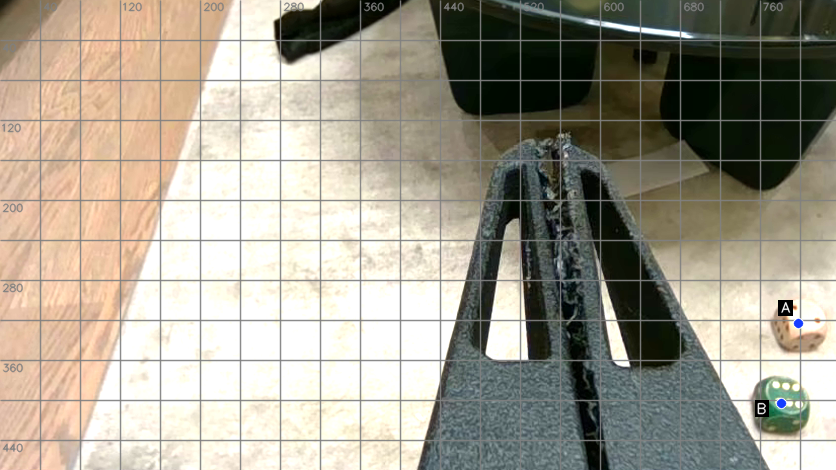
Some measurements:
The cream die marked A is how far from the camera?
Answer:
Approximately 31.4 in
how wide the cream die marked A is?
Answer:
Approximately 2.6 in
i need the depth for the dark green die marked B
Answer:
Approximately 28.2 in
